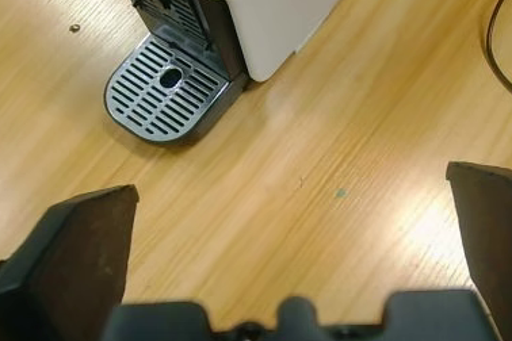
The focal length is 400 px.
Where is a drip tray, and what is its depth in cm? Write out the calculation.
Location: (164, 94)
Endpoints: (119, 67), (210, 125)
Span in pixels = √((210 - 119)² + (125 - 67)²) = 108 px
Real span ≈ 8.7 cm
Distance = focal length × real span / span in pixels = 400 × 8.7 / 108 = 32.2 cm
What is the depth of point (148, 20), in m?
0.30
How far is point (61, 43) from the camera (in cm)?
35.7
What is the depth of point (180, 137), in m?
0.30
